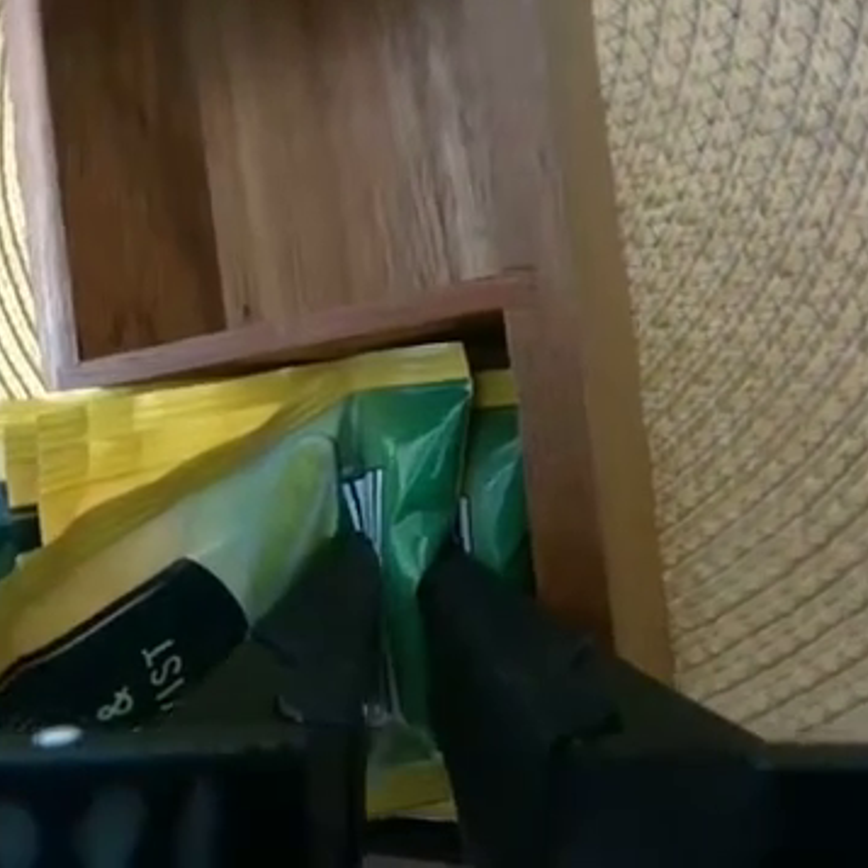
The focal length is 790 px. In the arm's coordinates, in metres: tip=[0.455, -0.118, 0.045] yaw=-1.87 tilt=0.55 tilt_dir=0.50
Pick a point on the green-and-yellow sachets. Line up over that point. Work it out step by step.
Green-and-yellow sachets: pixel (159, 519)
Going straight down, the gripper lands at: (463, 551)
Offset right in the picture ~ -0.024 m
Offset up in the picture ~ 0.008 m
Picture right, in the arm's axes = (cos(yaw), sin(yaw)) = (cos(-1.87), sin(-1.87)) = (-0.295, -0.956)
Picture up, in the arm's axes = (-sin(yaw), cos(yaw)) = (0.956, -0.295)
Move = offset right * picture right + offset up * picture up = -0.024 * (-0.295, -0.956) + 0.008 * (0.956, -0.295) = (0.015, 0.021) m
New position = tip + move = (0.455, -0.118) + (0.015, 0.021) = (0.470, -0.097) m
Length of the move = sqrt(0.015**2 + 0.021**2) = 0.026 m
Lined up before moving (within 0.02 m)? 0.026 >= 0.02, so no
